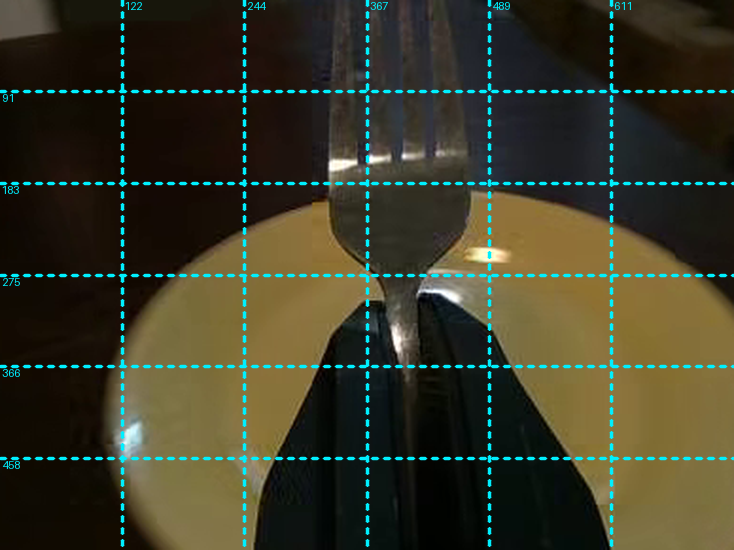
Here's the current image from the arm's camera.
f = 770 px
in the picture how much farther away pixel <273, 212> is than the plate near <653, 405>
12 centimetres

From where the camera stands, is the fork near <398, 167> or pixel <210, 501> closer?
the fork near <398, 167>

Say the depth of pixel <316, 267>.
29 centimetres

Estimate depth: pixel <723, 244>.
31 centimetres

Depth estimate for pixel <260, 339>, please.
26 centimetres

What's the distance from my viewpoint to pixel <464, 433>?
8 centimetres

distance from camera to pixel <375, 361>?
9 centimetres

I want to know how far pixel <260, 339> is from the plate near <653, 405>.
12 centimetres

